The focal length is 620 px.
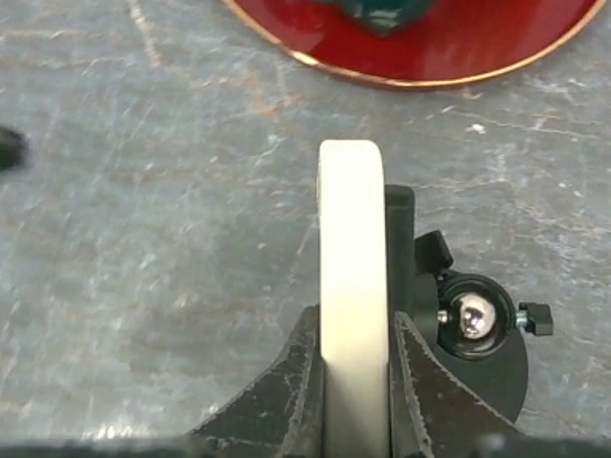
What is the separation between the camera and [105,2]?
0.424 m

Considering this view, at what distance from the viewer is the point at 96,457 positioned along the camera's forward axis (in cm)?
3.6

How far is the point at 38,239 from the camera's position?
38.2cm

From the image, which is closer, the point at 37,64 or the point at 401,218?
the point at 401,218

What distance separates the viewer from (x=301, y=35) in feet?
1.330

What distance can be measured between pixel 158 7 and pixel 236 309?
8.20 inches

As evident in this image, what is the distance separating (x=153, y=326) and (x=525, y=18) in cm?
30.8

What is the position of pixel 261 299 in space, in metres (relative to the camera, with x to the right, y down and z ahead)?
(-0.025, 0.041, 0.367)

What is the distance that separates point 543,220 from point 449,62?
4.64 inches

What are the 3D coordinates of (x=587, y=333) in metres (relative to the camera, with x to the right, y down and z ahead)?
(0.167, 0.062, 0.352)

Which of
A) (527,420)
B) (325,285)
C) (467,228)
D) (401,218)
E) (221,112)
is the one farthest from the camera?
(221,112)

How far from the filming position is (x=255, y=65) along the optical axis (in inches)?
16.01

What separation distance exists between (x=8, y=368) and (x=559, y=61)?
386mm

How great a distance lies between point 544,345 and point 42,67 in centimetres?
35.6

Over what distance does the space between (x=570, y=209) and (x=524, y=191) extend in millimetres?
31

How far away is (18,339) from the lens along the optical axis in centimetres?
36.7

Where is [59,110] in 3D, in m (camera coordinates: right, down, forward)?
(-0.152, -0.074, 0.404)

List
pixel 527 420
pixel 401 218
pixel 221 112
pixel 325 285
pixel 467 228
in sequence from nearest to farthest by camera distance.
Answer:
pixel 325 285, pixel 401 218, pixel 527 420, pixel 467 228, pixel 221 112

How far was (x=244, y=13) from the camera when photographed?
0.394 m

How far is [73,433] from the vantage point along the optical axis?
35.2 cm

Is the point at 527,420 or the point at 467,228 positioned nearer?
the point at 527,420

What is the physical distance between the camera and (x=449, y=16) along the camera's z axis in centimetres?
40.6

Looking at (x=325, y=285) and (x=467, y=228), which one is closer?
(x=325, y=285)
